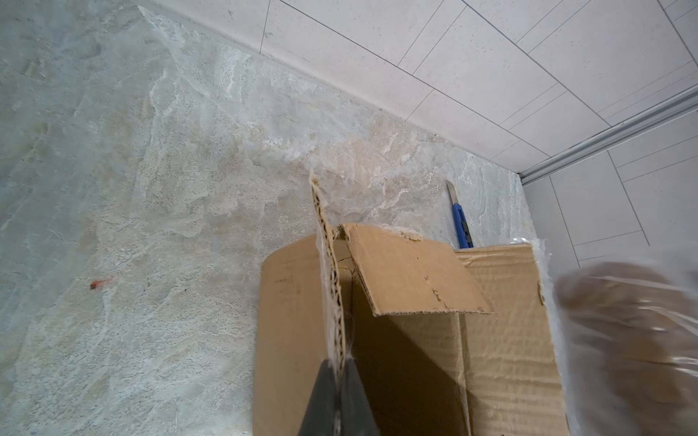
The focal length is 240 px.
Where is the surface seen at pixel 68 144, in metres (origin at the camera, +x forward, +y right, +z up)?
(0.258, -0.285, 0.089)

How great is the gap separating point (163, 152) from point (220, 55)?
0.607 ft

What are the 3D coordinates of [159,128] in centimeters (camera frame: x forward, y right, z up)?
(30.3, -22.2, 12.2)

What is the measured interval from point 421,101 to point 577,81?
29.8cm

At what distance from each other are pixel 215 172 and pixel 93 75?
0.167 meters

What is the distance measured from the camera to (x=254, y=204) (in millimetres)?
330

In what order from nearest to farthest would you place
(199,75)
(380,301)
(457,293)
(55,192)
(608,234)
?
(380,301)
(457,293)
(55,192)
(199,75)
(608,234)

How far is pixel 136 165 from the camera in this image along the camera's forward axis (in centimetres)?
28.0

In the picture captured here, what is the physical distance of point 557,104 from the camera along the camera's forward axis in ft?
1.754

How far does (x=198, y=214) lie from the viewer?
0.294m

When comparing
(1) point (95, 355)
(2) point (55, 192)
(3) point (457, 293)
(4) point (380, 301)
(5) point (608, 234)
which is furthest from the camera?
(5) point (608, 234)

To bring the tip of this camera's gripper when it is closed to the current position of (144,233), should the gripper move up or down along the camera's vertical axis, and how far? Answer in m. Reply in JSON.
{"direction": "up", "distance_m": 0.050}

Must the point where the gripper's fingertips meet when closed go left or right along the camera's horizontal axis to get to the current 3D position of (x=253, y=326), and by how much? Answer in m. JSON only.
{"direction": "left", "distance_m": 0.097}

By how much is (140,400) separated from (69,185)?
0.212 m

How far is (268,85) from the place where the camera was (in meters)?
0.400

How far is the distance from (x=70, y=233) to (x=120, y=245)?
1.62 inches

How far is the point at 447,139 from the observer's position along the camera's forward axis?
2.073ft

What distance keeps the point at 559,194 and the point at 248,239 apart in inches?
32.86

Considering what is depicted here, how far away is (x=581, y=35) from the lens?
0.411 m

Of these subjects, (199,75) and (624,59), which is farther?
(624,59)

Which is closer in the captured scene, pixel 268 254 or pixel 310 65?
pixel 268 254

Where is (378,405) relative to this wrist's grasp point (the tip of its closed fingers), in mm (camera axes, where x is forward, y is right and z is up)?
(176, 46, -129)

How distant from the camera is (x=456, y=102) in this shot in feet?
1.747

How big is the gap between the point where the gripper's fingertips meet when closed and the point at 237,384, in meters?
0.223

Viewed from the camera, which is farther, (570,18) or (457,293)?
(570,18)

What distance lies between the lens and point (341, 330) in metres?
0.095

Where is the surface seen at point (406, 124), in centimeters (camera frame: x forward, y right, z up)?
(54.2, 15.4, 22.5)
